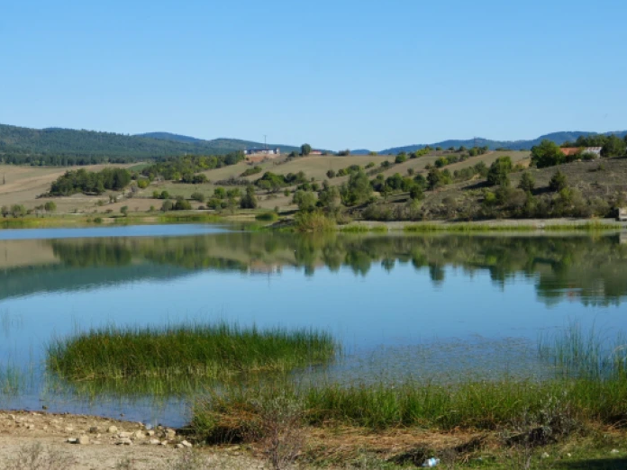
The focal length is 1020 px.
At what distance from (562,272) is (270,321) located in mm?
13660

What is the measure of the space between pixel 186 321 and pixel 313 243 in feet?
108

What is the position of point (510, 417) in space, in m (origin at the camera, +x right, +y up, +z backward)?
(2.38, -2.20, -12.30)

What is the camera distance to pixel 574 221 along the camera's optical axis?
6378 cm

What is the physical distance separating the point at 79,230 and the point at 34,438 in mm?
60198

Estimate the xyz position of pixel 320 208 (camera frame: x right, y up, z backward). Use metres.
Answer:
(0.52, 1.95, -74.64)

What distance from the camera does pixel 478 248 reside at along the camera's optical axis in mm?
46937

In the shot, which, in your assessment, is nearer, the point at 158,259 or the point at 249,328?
the point at 249,328

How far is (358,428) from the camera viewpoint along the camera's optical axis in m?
12.8

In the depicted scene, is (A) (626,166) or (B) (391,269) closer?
(B) (391,269)

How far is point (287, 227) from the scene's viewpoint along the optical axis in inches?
2717

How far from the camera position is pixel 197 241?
187 ft

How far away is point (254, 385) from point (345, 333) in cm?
716

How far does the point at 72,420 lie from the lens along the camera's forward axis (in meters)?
14.7

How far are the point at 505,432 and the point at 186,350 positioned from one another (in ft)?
29.0

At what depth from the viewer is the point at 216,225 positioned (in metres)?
75.2

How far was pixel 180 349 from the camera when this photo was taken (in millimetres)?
18889

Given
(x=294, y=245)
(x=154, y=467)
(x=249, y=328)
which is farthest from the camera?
(x=294, y=245)

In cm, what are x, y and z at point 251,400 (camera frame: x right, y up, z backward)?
(-78, -212, -1321)

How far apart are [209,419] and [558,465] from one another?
15.8ft

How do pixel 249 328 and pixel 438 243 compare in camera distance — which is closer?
pixel 249 328

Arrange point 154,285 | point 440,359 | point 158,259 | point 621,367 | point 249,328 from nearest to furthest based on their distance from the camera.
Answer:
1. point 621,367
2. point 440,359
3. point 249,328
4. point 154,285
5. point 158,259

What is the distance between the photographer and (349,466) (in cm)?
1064
